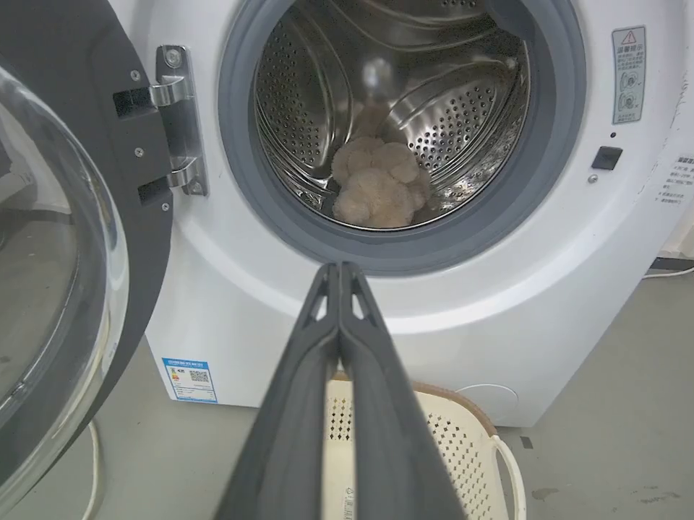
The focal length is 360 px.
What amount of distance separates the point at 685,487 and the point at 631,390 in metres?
0.181

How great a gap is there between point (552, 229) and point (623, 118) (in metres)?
0.123

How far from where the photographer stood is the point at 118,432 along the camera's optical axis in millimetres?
555

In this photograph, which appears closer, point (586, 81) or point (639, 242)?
point (586, 81)

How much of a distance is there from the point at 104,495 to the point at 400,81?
0.822 meters

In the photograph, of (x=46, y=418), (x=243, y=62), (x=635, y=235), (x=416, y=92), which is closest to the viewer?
(x=46, y=418)

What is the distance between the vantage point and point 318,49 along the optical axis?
619mm

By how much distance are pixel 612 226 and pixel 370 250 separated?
259 millimetres

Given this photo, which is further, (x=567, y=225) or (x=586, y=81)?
(x=567, y=225)

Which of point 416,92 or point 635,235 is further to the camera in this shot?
point 416,92

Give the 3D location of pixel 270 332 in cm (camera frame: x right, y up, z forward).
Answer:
(-10.5, -9.6, 46.7)

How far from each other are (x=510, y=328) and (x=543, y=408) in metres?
0.206

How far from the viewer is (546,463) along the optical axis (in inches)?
22.55

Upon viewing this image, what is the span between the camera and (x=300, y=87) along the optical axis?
2.171 ft

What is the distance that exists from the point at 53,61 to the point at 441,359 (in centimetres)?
49.1

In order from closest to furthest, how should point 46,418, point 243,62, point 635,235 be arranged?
point 46,418
point 243,62
point 635,235

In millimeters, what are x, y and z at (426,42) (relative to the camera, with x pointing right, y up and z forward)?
(139, 388, 612)

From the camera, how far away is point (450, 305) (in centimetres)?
44.8

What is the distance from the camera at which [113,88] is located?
240 millimetres

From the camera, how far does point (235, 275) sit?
16.59 inches

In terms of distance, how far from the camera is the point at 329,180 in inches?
29.01

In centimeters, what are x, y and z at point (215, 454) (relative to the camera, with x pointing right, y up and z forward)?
(-20.6, -30.3, 54.5)

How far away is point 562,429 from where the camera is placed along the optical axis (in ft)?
2.036
